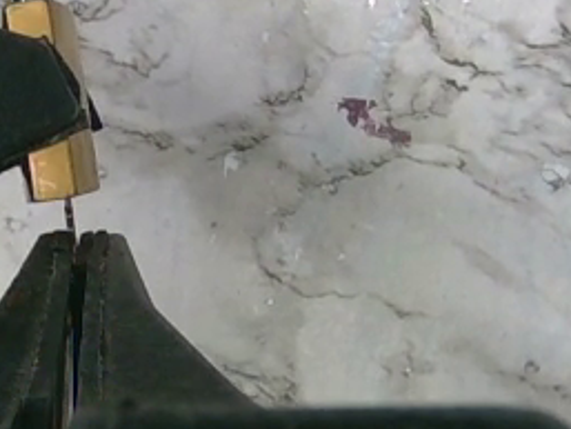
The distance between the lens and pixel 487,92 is 27 cm.
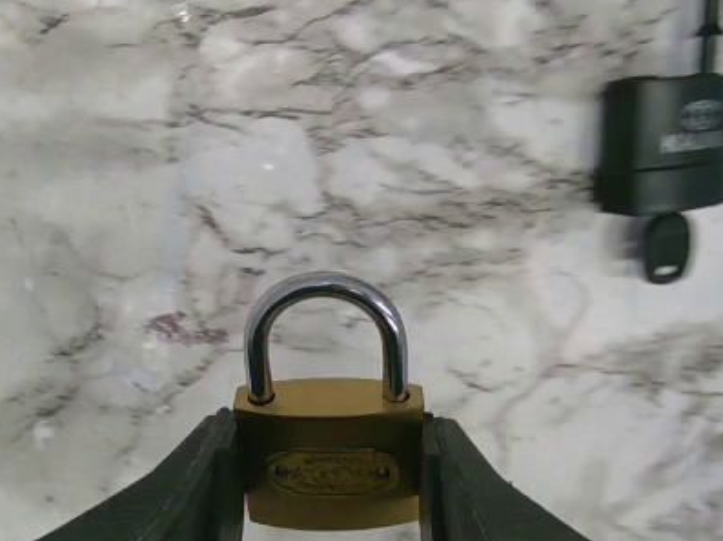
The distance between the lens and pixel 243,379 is 23 cm.
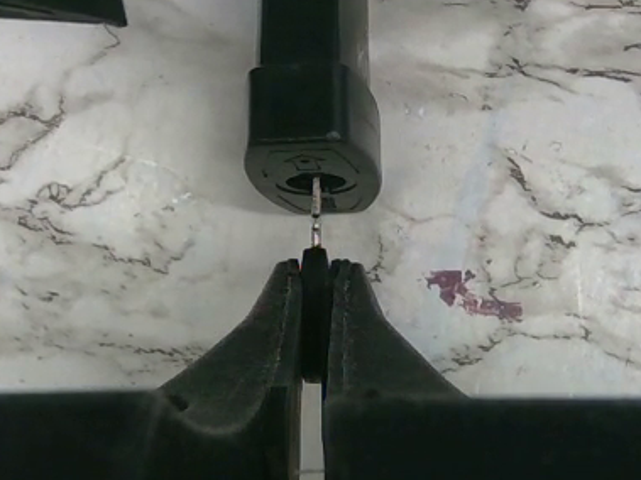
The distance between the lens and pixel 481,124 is 18 cm.
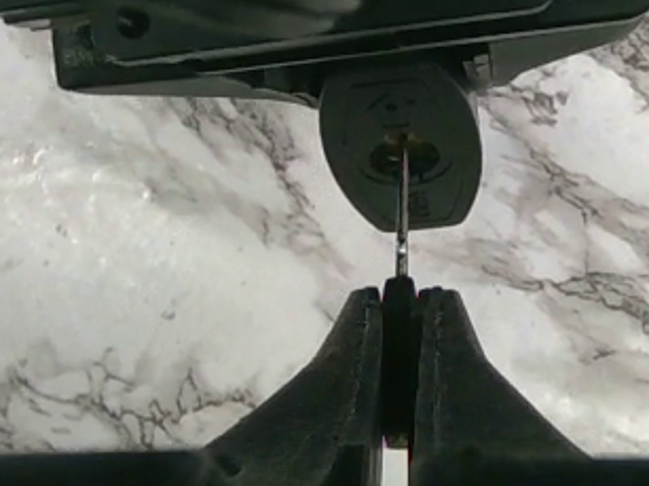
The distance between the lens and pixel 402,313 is 13 cm.
